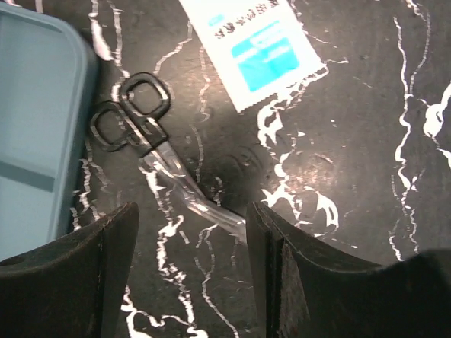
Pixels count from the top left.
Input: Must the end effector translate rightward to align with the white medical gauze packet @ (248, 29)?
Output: yes
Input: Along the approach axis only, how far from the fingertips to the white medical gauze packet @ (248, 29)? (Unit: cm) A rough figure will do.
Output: 11 centimeters
